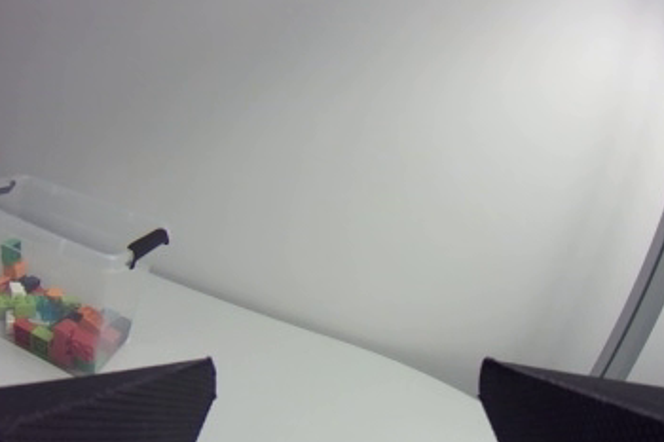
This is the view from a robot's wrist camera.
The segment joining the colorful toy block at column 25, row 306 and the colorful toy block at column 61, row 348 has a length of 69 millimetres.
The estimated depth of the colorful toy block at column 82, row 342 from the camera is 425 millimetres.
